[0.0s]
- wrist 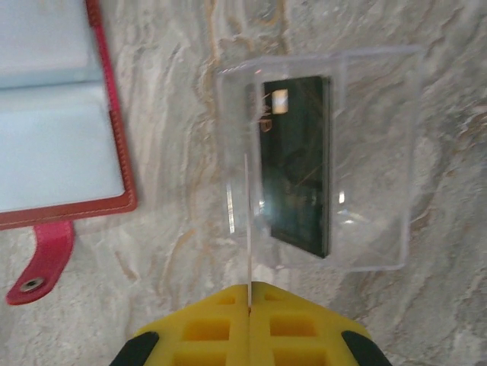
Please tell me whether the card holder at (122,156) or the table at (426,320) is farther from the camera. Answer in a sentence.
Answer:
For the card holder at (122,156) versus the table at (426,320), the deeper object is the table.
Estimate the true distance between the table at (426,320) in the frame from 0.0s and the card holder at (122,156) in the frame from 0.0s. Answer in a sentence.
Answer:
The 3D distance between the table at (426,320) in the frame from 0.0s and the card holder at (122,156) in the frame from 0.0s comes to 0.26 metres.
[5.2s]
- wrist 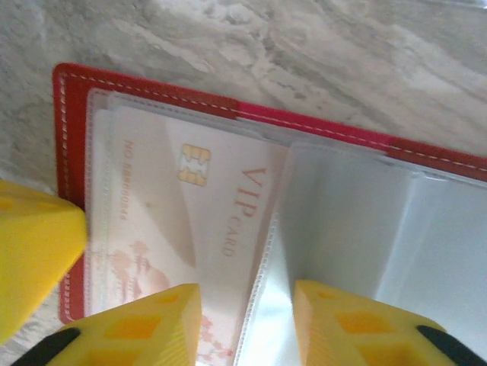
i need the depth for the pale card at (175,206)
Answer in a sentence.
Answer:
In this image, the depth of the pale card at (175,206) is roughly 0.09 metres.
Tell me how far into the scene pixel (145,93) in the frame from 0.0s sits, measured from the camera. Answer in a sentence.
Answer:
The picture puts pixel (145,93) in the frame from 0.0s at a depth of 0.17 metres.
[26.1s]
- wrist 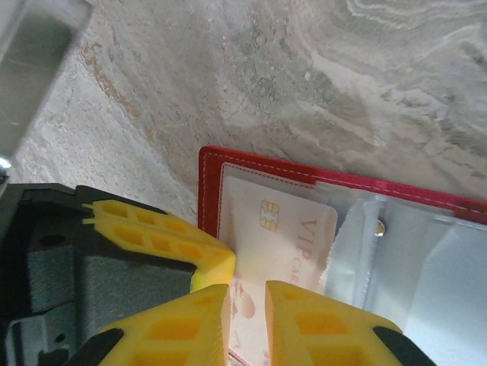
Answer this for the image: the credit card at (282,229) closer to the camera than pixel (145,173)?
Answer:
yes
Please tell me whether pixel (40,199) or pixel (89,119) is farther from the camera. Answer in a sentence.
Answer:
Between pixel (40,199) and pixel (89,119), the one lying at greater depth is pixel (89,119).
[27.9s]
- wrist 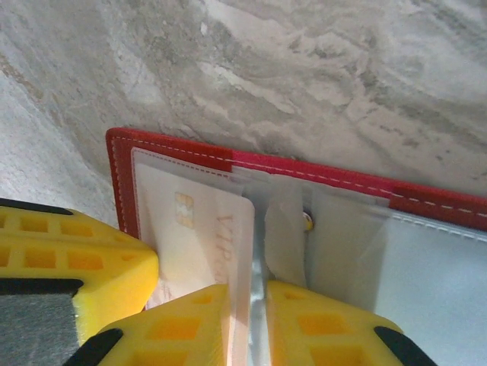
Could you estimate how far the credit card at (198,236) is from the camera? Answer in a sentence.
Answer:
The credit card at (198,236) lies at roughly 0.10 metres from the camera.
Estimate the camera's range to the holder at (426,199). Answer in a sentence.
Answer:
The distance from the camera to the holder at (426,199) comes out to 0.06 metres.
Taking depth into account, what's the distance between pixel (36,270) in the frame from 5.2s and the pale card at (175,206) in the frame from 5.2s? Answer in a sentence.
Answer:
The Euclidean distance from pixel (36,270) in the frame from 5.2s to the pale card at (175,206) in the frame from 5.2s measures 0.04 metres.
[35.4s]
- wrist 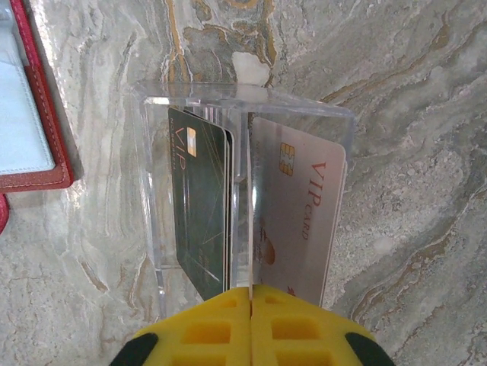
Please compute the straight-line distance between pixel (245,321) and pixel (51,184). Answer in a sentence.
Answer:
The actual distance between pixel (245,321) and pixel (51,184) is close to 0.13 metres.
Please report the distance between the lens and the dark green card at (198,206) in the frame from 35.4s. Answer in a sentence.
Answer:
Seen from the camera, the dark green card at (198,206) in the frame from 35.4s lies at a depth of 0.12 metres.
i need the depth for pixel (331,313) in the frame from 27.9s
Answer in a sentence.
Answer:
From the lens, pixel (331,313) in the frame from 27.9s is about 0.07 metres away.
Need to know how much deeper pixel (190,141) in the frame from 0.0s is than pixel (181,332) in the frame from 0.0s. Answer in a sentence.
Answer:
The depth of pixel (190,141) in the frame from 0.0s minus the depth of pixel (181,332) in the frame from 0.0s comes out to 0.11 metres.
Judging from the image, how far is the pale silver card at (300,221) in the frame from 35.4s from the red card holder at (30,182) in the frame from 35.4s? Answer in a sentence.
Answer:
A straight line from the pale silver card at (300,221) in the frame from 35.4s to the red card holder at (30,182) in the frame from 35.4s would be 0.14 metres long.
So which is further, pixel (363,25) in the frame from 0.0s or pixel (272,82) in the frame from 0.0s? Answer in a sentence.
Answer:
Comparing pixel (363,25) in the frame from 0.0s with pixel (272,82) in the frame from 0.0s, the object at greater depth is pixel (363,25) in the frame from 0.0s.
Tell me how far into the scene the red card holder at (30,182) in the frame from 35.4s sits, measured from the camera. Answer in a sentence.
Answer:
The red card holder at (30,182) in the frame from 35.4s has a depth from the camera of 0.15 metres.
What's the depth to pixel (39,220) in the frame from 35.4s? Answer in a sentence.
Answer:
Along the camera's viewing axis, pixel (39,220) in the frame from 35.4s is 0.16 metres out.
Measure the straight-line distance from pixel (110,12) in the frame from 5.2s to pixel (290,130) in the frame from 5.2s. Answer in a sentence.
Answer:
The distance from pixel (110,12) in the frame from 5.2s to pixel (290,130) in the frame from 5.2s is 0.06 metres.
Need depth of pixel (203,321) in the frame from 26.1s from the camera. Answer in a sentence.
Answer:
The distance from the camera to pixel (203,321) in the frame from 26.1s is 0.07 metres.
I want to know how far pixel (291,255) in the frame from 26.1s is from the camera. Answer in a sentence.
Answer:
Pixel (291,255) in the frame from 26.1s appears at a camera distance of 0.12 metres.
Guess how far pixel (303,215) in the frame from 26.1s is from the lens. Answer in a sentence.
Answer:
Pixel (303,215) in the frame from 26.1s sits 0.11 metres from the camera.
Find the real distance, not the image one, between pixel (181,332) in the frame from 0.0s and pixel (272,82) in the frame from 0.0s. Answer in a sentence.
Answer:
The straight-line distance between pixel (181,332) in the frame from 0.0s and pixel (272,82) in the frame from 0.0s is 0.12 metres.
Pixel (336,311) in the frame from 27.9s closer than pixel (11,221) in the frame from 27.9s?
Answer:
yes
